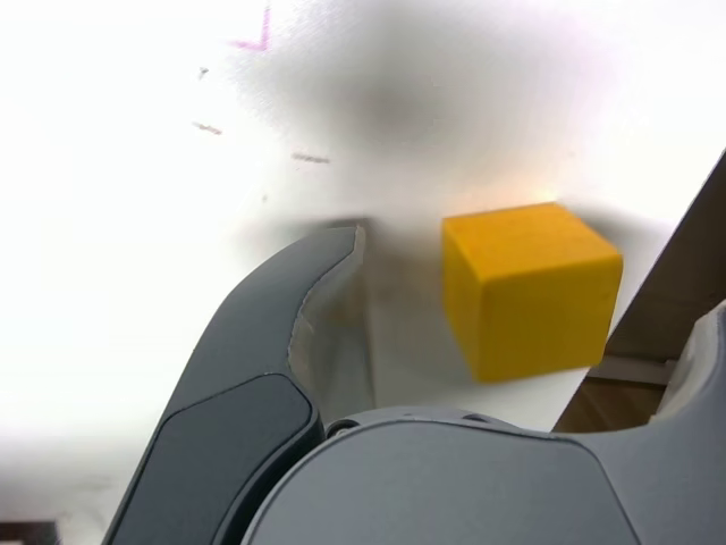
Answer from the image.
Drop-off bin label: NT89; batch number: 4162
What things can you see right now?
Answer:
A yellow cube, a white surface with marks, grey gripper fingers
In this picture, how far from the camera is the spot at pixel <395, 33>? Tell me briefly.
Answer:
The depth at the spot at pixel <395, 33> is 11.8 cm.
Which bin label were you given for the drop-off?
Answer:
The drop-off bin label is NT89.
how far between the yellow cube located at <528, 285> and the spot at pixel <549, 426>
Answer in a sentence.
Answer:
The yellow cube located at <528, 285> and the spot at pixel <549, 426> are 12.9 cm apart.
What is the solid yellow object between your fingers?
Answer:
A cube
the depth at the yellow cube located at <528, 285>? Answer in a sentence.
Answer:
From the lens, the yellow cube located at <528, 285> is about 12.0 cm away.
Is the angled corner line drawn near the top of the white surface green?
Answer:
No, it's pink.
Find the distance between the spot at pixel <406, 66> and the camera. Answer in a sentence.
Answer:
The z-distance from the camera to the spot at pixel <406, 66> is 12.3 cm.
